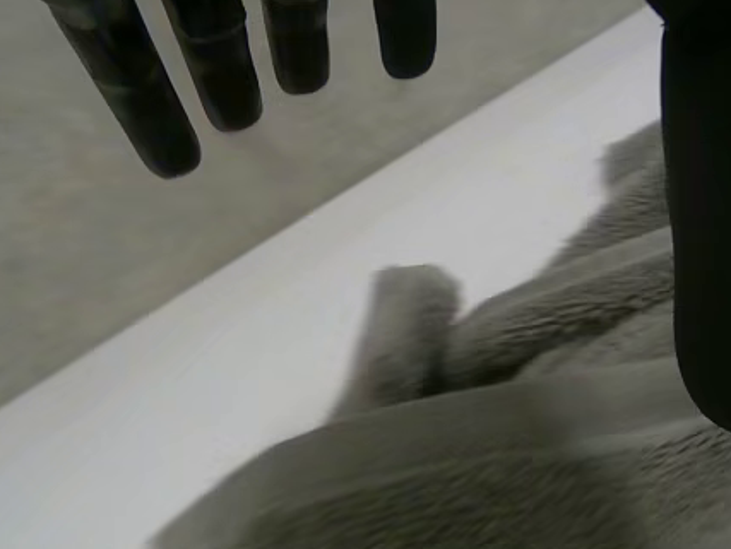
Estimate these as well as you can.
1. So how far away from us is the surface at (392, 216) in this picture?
0.588 meters
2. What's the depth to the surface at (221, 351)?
0.506 meters
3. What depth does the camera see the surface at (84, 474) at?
0.433 meters
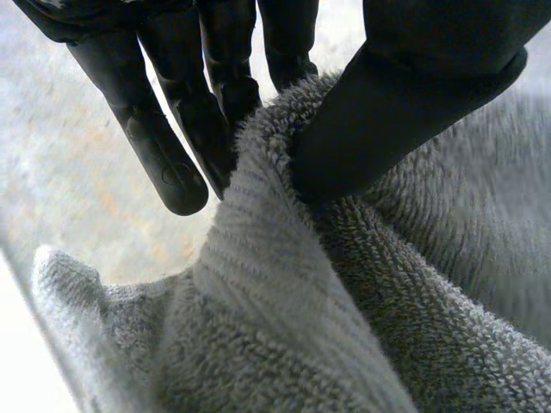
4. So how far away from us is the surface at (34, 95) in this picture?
0.702 meters
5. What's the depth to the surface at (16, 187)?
0.683 meters
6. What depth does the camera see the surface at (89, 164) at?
0.708 meters
